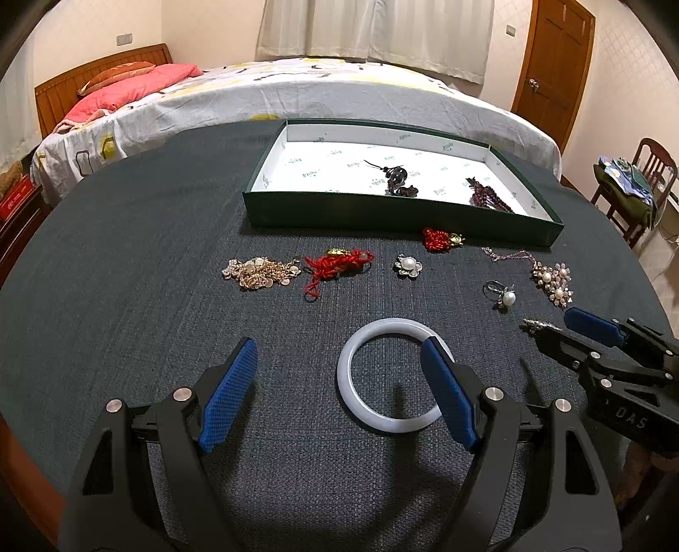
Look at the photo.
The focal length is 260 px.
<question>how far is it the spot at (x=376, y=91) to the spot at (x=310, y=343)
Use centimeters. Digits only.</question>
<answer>56.9</answer>
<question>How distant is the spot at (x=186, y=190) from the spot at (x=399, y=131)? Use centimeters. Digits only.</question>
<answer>29.7</answer>
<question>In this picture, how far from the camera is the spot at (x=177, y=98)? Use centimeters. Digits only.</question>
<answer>47.2</answer>
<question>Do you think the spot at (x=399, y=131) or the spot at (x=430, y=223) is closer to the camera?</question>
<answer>spot at (x=430, y=223)</answer>
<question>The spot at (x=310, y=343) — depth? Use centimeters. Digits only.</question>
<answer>15.0</answer>
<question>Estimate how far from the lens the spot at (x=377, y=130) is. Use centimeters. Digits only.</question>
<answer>33.7</answer>
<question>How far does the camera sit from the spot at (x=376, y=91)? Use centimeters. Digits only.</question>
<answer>48.1</answer>
